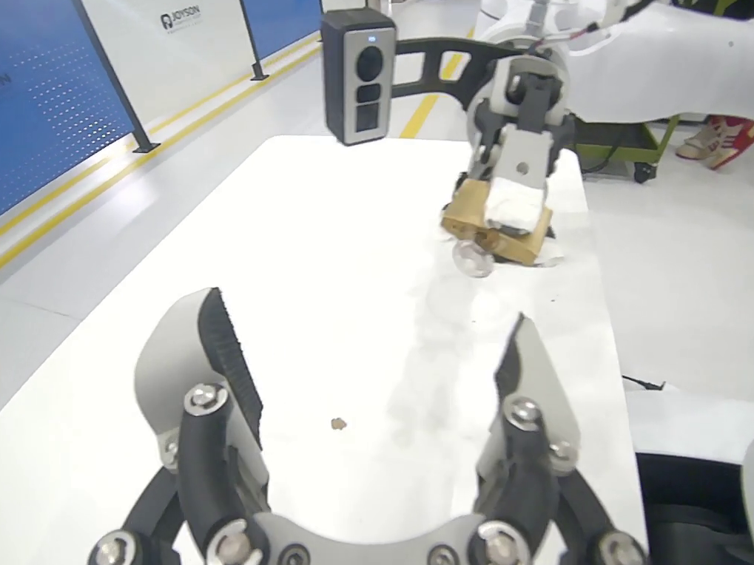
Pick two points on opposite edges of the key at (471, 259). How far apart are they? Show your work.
True span ≈ 2.0 cm
Opposite edges: (454, 246), (489, 274)
Span in pixels = √((489 − 454)² + (274 − 246)²) = 45 px
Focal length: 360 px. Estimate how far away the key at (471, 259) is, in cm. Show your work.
Depth = focal length × true span ÷ span in pixels = 360 × 2.0 ÷ 45 = 16.0 cm
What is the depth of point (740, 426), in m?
0.52
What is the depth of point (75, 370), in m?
0.37
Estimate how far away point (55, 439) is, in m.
0.31
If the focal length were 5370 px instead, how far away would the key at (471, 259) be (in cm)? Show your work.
Depth = focal length × true span ÷ span in pixels = 5370 × 2.0 ÷ 45 = 238.7 cm
